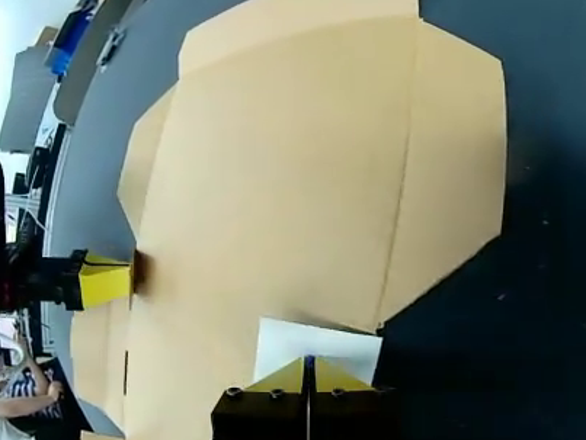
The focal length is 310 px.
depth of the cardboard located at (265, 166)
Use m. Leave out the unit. 0.144
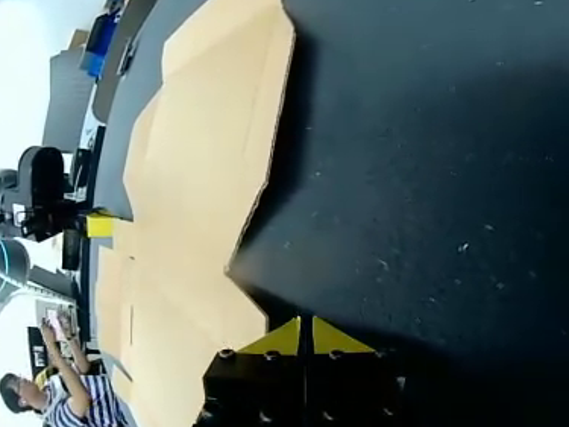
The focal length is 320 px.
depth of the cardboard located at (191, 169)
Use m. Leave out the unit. 0.192
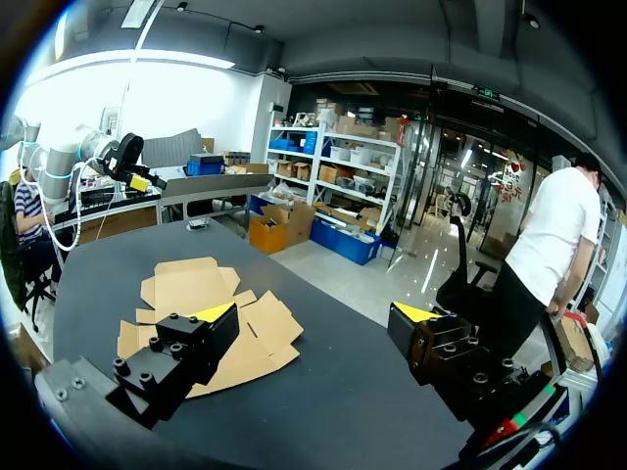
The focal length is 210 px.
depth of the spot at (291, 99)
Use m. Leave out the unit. 3.537
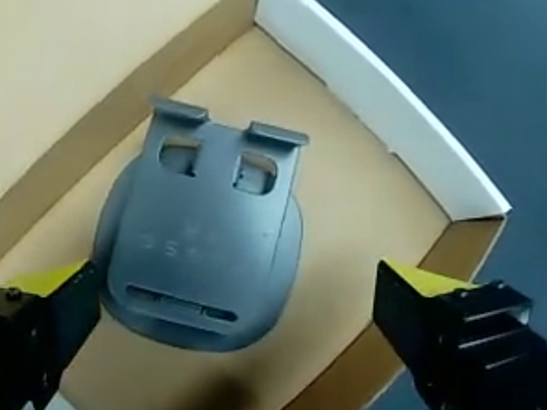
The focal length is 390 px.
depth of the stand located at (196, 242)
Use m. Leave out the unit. 0.149
